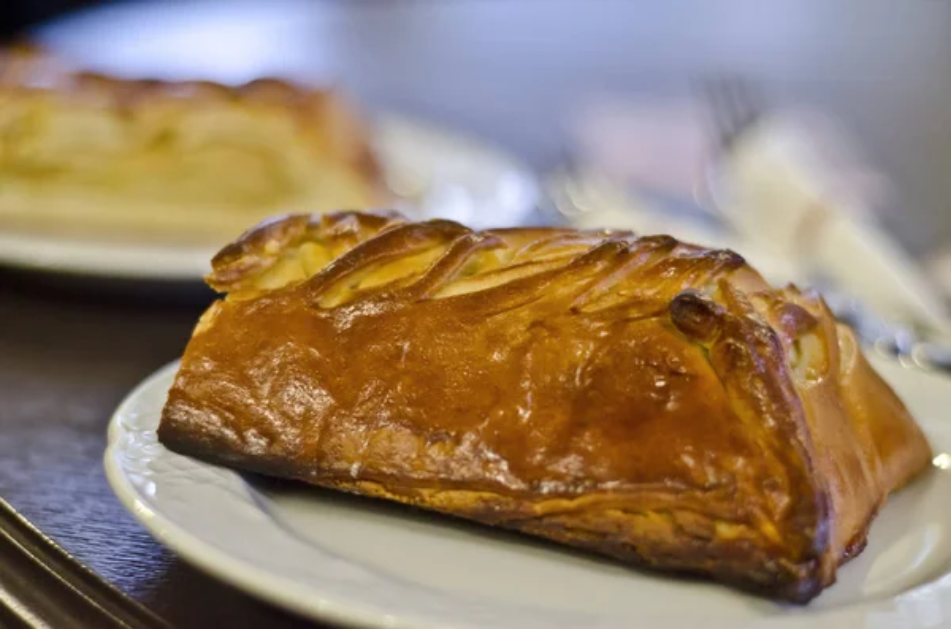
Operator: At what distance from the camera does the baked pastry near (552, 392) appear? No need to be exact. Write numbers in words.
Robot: three hundred nine millimetres
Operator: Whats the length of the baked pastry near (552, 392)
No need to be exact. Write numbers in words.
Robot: one hundred forty millimetres
